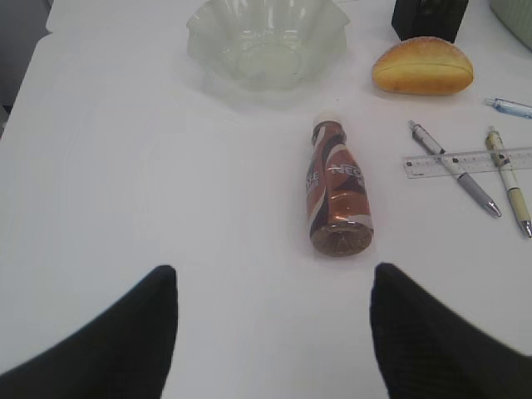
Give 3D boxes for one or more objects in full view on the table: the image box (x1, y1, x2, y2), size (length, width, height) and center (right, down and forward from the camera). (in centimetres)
1. brown plastic bottle: [306, 111, 373, 256], [16.2, 5.3, 5.6], [6.5, -2.3, 41.2] cm

